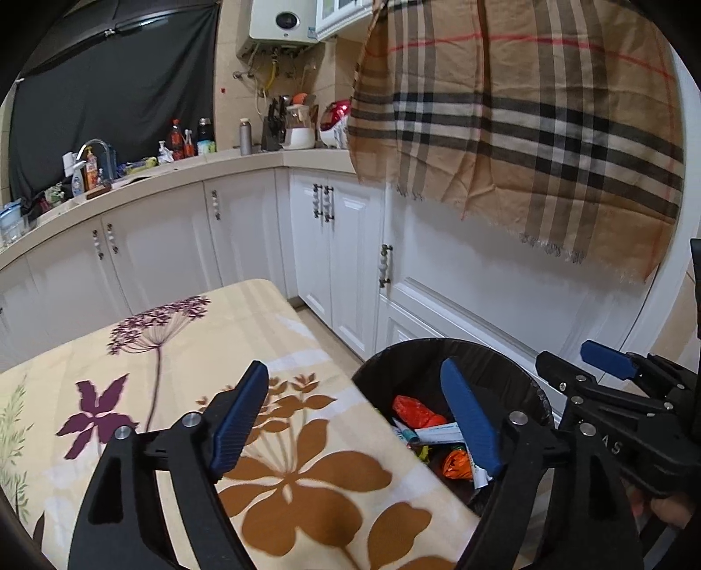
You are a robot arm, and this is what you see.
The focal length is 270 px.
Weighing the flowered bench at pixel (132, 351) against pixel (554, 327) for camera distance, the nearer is the flowered bench at pixel (132, 351).
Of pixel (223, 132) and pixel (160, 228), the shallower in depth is pixel (160, 228).
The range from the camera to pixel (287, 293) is one hundred twenty-nine centimetres.
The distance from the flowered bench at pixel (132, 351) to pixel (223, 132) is one hundred forty-three centimetres.
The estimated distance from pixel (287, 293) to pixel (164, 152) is one hundred eight centimetres.
